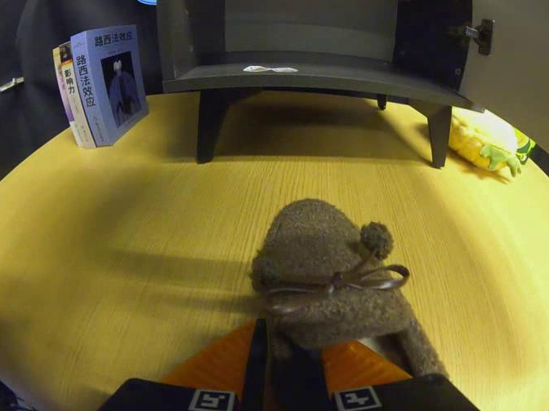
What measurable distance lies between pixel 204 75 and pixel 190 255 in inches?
8.03

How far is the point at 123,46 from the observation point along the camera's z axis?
36.2cm

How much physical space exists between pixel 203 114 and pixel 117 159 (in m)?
0.166

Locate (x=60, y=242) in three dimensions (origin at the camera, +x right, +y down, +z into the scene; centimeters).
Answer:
(-23.0, 4.3, 21.7)

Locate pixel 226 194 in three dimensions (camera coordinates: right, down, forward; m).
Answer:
(-0.050, -0.013, 0.277)

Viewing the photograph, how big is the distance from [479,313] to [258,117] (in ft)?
1.459

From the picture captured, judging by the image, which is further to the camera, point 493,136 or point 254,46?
point 254,46

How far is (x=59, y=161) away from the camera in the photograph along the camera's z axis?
361mm

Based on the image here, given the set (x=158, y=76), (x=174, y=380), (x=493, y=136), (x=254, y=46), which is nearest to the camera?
(x=174, y=380)

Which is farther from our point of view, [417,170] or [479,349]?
[417,170]

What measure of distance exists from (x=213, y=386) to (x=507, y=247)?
1.046ft

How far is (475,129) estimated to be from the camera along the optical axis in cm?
30.2

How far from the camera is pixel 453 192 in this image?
0.287m

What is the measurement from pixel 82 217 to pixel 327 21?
57.4 centimetres

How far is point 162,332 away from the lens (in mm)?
156

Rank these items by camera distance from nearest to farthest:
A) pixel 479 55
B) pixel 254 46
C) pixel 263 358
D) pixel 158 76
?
pixel 263 358, pixel 479 55, pixel 254 46, pixel 158 76

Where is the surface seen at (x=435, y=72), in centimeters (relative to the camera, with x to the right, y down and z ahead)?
(23.5, -23.0, 29.6)

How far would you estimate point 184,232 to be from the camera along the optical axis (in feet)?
0.769

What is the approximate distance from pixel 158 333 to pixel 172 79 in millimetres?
269

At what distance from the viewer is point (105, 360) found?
13.0 centimetres

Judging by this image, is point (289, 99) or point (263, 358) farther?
point (289, 99)

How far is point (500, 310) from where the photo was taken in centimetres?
15.6

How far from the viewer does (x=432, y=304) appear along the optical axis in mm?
171
